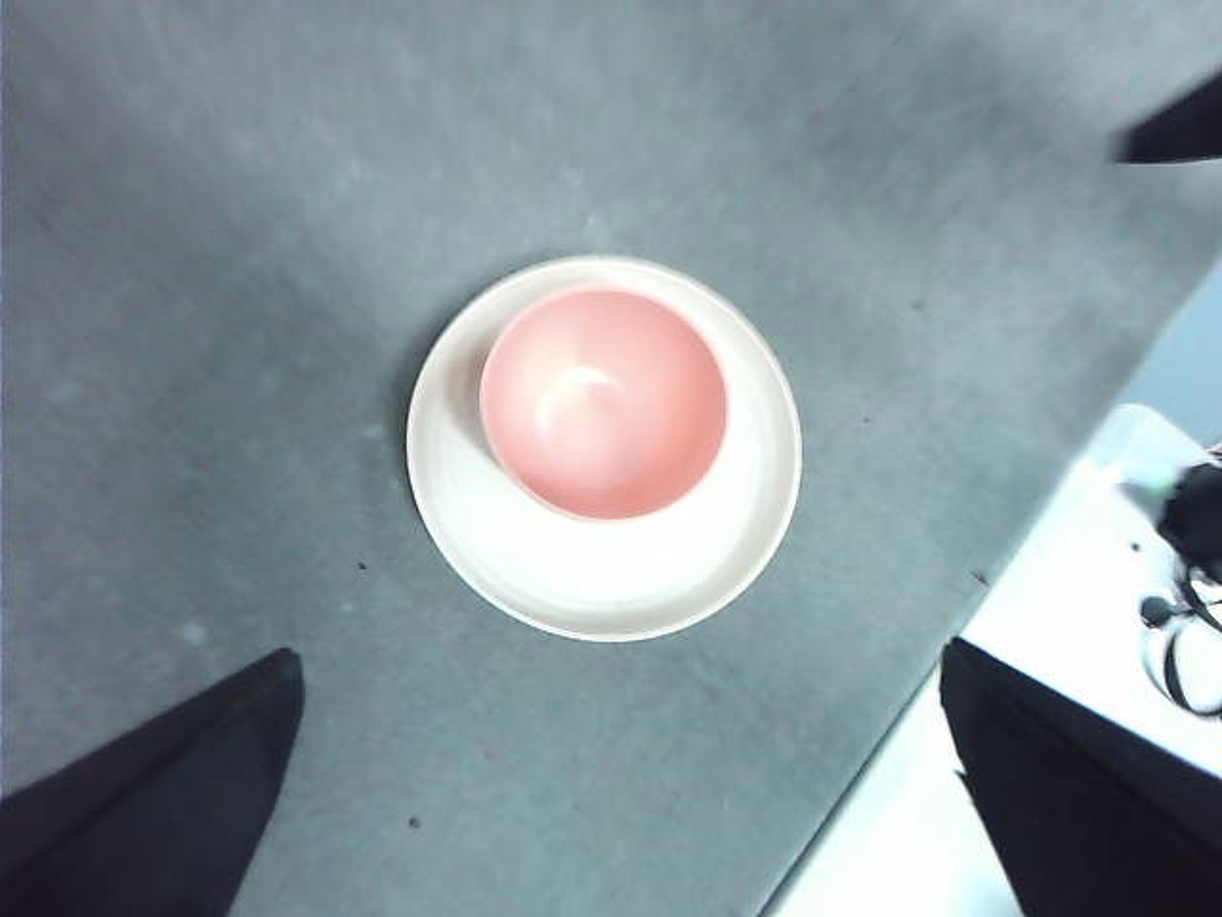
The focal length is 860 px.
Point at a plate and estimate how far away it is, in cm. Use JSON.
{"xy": [652, 574], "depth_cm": 44.3}
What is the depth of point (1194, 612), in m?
0.487
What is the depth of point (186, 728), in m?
0.097
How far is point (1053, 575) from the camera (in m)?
0.482
